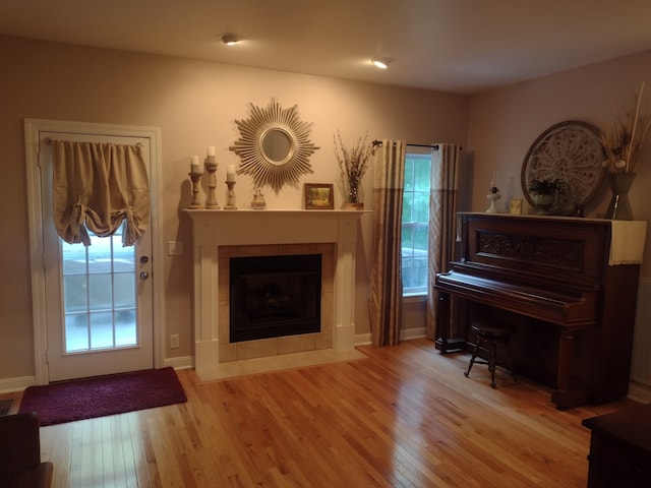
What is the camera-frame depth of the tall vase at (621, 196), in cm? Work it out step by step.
Edges: (621, 172), (619, 220)
Real span across the line of sight ≈ 34.4 cm
Apparent span = √((621 - 619)² + (220 - 172)²) = 48 px
Focal length ≈ 480 px
Depth = focal length · real span / apparent span = 480 · 34.4 / 48 = 344.0 cm
